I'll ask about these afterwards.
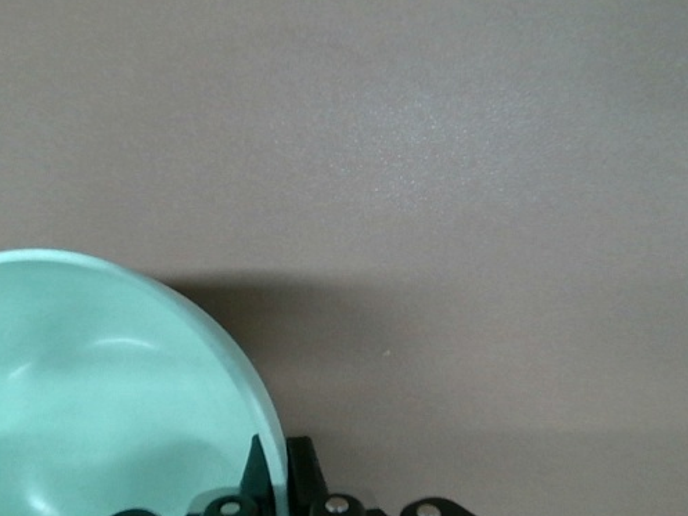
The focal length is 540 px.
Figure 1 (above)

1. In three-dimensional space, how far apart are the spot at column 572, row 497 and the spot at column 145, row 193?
18.2 cm
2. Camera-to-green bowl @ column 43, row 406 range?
16.4 cm
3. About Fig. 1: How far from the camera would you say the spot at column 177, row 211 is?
17.8 cm
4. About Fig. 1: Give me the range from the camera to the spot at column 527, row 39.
18.0 cm
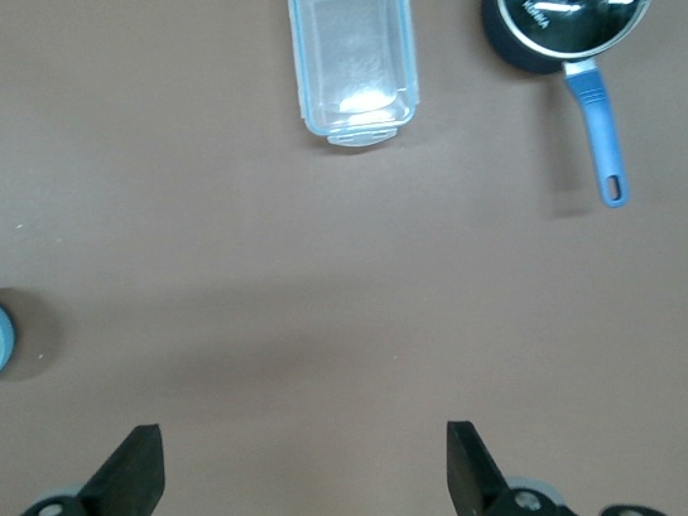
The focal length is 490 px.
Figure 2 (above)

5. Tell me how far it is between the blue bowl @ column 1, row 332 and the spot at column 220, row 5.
51.5 cm
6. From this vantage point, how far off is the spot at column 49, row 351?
68.7 cm
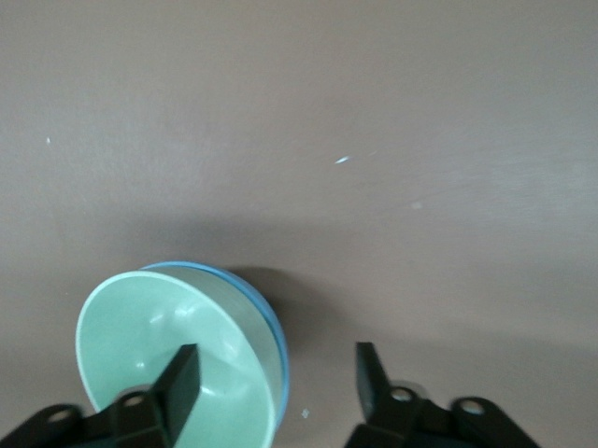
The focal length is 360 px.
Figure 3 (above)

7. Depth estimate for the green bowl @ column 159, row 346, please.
24.2 cm
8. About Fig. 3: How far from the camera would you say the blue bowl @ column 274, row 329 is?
21.2 cm
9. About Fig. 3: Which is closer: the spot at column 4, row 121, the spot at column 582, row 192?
The spot at column 582, row 192
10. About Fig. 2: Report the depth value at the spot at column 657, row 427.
67.6 cm
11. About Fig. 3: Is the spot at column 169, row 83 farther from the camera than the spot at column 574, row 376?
Yep
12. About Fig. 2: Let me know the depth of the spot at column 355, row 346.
67.3 cm
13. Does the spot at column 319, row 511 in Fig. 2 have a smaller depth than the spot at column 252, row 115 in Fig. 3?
Nope
